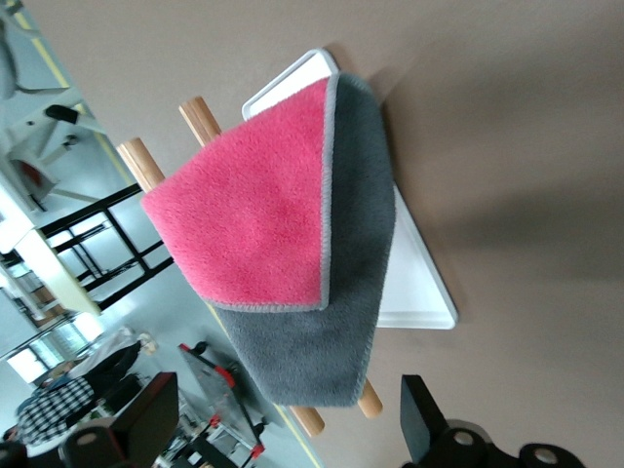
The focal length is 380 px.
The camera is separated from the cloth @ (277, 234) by 0.222 meters.
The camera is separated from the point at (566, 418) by 0.301 meters.
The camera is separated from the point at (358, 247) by 0.244 meters.
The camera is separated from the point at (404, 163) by 0.268 meters.
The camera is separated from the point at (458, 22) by 0.202 meters.
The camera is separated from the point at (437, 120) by 0.237 meters.
